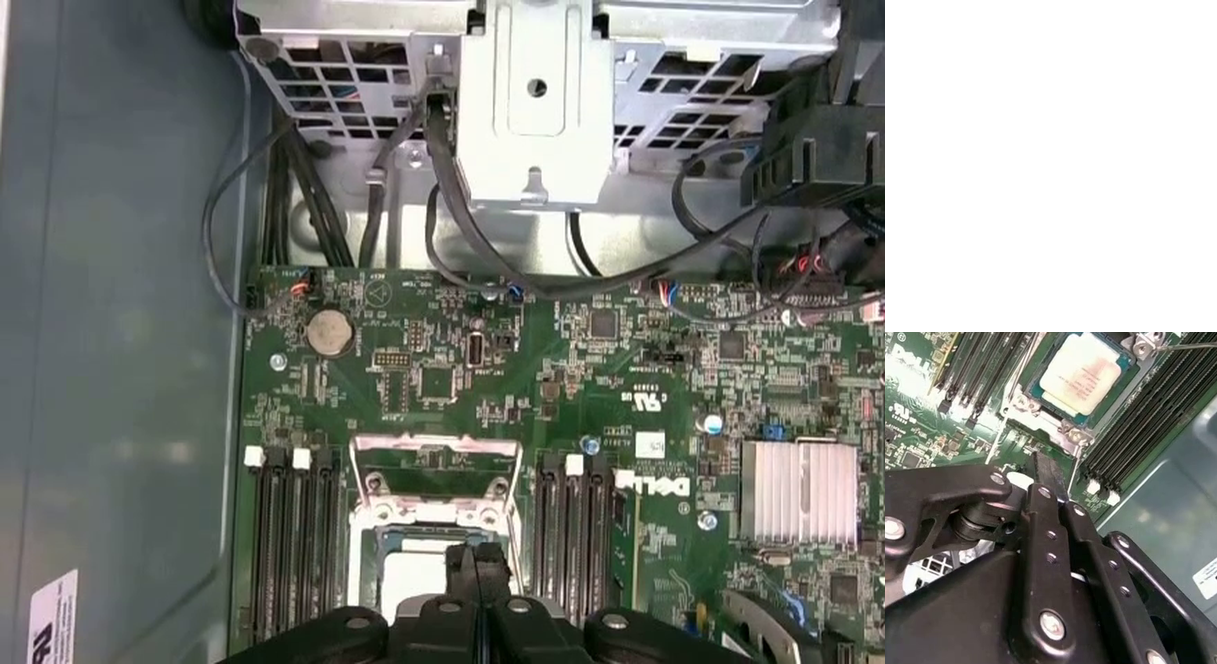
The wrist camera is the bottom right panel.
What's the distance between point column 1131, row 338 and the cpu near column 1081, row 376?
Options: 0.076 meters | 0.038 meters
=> 0.038 meters
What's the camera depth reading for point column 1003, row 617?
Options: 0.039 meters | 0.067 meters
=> 0.067 meters
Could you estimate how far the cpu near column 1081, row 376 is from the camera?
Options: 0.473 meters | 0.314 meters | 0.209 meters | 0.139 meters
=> 0.209 meters
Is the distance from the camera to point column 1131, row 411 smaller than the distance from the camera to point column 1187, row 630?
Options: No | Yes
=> No
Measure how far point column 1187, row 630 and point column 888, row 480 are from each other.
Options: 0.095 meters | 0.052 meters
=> 0.095 meters
